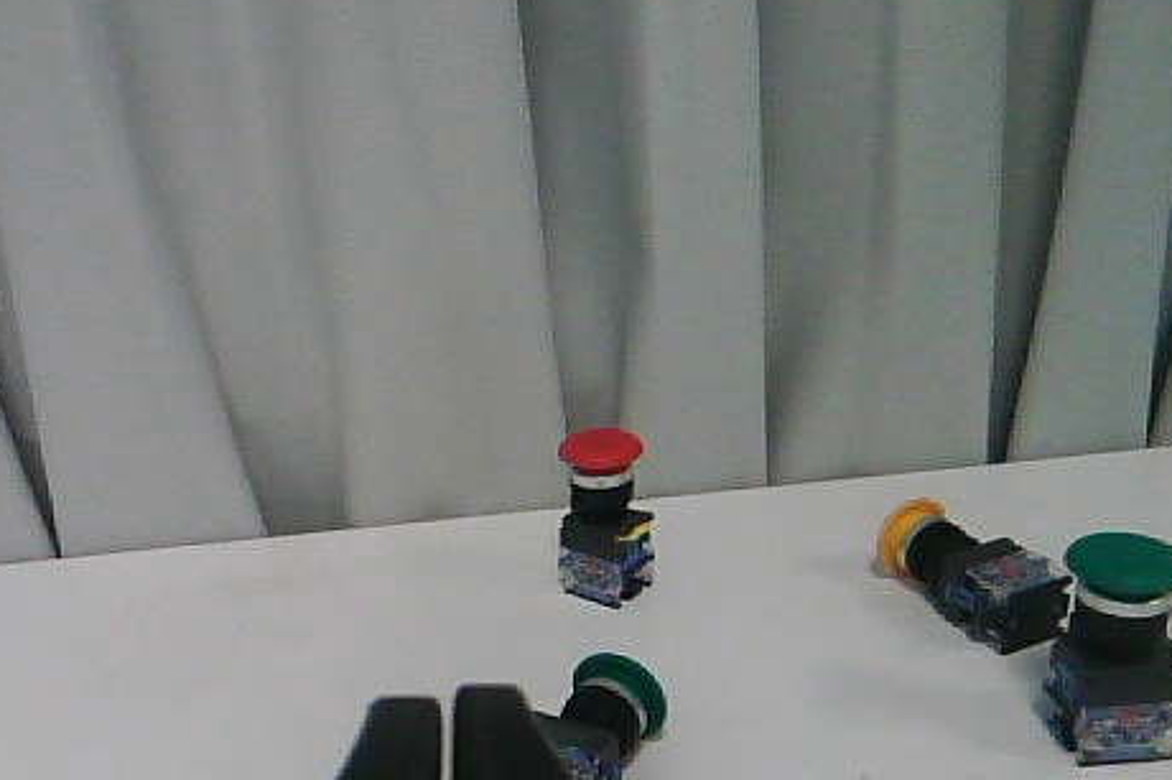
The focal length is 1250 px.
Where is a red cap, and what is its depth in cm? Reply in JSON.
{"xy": [597, 452], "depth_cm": 55.9}
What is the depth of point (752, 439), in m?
0.68
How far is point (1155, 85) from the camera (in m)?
0.59
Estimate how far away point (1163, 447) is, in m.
0.68
